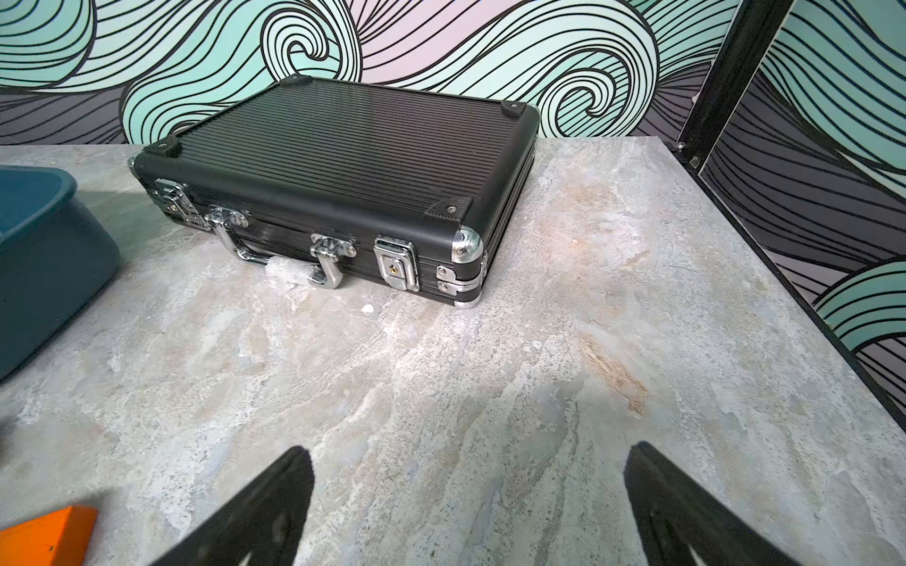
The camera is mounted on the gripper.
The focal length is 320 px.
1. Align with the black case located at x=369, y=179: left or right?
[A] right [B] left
B
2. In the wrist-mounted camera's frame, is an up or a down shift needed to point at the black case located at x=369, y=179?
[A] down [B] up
B
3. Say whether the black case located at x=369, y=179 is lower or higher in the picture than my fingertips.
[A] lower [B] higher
B
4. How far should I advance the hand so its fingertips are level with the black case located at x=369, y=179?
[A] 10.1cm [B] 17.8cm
B
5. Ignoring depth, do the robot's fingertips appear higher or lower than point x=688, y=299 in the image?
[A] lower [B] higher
A
